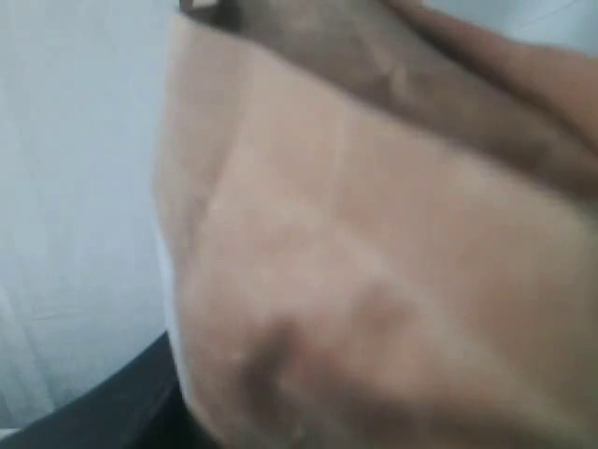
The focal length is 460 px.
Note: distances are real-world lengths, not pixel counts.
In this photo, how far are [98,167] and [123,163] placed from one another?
0.031 meters

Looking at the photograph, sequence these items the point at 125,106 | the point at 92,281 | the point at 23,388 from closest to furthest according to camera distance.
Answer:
1. the point at 125,106
2. the point at 92,281
3. the point at 23,388

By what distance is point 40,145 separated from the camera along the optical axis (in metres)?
0.526

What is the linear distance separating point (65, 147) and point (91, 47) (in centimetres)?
11.6

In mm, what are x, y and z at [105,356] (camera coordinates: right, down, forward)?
(-256, 204, 619)

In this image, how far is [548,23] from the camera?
1.423 feet

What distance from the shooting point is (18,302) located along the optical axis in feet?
1.959

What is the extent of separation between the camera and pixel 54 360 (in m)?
0.627

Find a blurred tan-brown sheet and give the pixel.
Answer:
(373, 281)

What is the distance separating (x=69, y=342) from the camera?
614 millimetres

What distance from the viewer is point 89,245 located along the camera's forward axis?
21.85 inches

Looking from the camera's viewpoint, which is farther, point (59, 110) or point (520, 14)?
point (59, 110)

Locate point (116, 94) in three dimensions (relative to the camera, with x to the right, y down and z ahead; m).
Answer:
(-0.194, -0.117, 0.498)

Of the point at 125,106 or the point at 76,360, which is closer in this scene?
the point at 125,106

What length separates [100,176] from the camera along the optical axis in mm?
527

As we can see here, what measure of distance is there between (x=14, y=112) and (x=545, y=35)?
0.557 meters

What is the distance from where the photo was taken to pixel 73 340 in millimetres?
612

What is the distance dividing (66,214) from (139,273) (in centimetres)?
10.9
